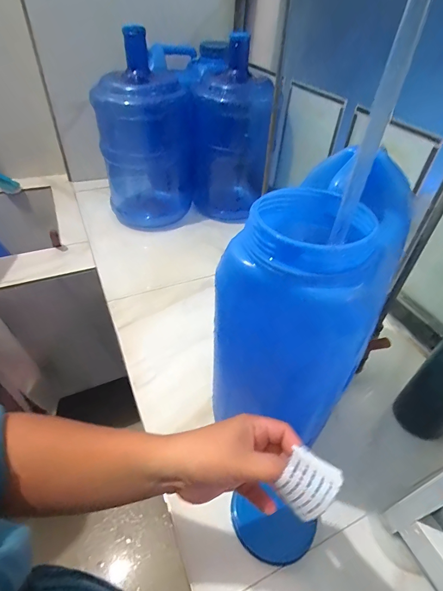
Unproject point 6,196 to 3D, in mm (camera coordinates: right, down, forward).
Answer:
(-756, -347, 1163)

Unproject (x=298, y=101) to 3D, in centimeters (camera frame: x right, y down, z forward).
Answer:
(22.4, -56.5, 96.4)

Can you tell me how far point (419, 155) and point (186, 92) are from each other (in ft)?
1.872

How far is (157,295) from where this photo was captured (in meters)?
0.828

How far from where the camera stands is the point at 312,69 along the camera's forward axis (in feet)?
2.999

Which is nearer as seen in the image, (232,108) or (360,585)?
(360,585)

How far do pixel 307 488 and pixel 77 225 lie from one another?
1.198 m

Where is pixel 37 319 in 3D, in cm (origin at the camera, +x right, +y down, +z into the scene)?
(-50.7, 6.5, 91.0)

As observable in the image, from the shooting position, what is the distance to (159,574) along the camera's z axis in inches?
43.79

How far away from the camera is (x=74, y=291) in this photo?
0.906 metres

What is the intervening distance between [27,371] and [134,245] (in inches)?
17.60

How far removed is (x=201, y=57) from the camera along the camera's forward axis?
0.978m

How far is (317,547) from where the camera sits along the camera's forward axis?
466mm

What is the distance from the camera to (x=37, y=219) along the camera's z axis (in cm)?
120.4

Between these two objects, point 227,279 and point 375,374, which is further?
point 375,374

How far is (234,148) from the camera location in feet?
3.204

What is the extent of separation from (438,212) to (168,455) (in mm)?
472

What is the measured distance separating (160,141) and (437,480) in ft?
2.978

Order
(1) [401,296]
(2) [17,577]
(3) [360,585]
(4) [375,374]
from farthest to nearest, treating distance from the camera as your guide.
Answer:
(1) [401,296] → (4) [375,374] → (3) [360,585] → (2) [17,577]

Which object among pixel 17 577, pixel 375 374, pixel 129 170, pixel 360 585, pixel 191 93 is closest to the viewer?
pixel 17 577

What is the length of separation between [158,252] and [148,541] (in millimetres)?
1022

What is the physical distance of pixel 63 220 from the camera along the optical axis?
1.197 meters

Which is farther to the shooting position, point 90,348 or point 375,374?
point 90,348
